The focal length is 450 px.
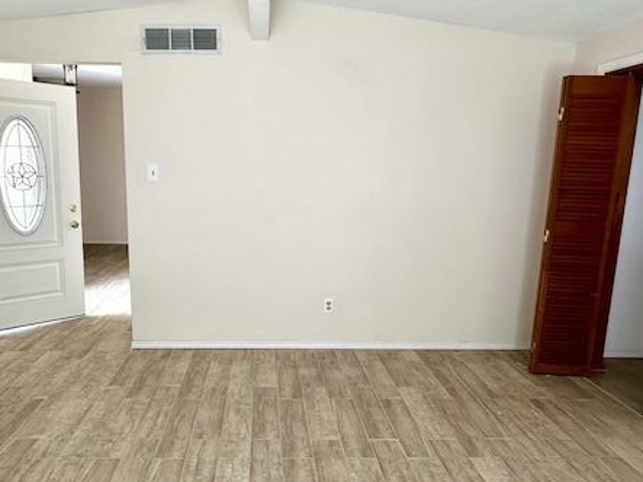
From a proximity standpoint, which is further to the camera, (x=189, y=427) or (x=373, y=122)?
(x=373, y=122)

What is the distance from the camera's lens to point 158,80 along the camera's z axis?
3235 mm

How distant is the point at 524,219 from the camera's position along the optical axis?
3.71m

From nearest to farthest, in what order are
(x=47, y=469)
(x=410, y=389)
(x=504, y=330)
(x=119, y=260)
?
1. (x=47, y=469)
2. (x=410, y=389)
3. (x=504, y=330)
4. (x=119, y=260)

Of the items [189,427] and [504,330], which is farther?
[504,330]

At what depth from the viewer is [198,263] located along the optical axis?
137 inches

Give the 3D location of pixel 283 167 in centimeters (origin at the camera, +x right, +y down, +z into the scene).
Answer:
(-30, -56, 343)

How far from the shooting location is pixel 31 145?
3684 mm

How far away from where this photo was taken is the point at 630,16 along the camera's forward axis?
9.81ft

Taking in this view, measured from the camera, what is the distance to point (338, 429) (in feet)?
8.34

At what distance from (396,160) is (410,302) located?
1133mm

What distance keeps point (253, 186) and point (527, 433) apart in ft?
7.80

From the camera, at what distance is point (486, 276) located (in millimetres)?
3749

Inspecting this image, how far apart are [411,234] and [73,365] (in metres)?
2.73

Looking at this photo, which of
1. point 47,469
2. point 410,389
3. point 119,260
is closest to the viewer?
point 47,469

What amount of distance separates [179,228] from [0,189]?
1.57m

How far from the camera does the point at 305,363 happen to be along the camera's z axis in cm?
339

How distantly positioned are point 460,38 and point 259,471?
3.18 metres

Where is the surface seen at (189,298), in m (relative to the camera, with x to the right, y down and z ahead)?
(-1.06, 0.46, 3.50)

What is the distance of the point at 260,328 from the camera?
362cm

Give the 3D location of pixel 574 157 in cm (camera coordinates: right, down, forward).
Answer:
(167, -56, 322)

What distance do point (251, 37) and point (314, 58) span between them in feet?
1.57

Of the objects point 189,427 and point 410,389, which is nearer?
point 189,427
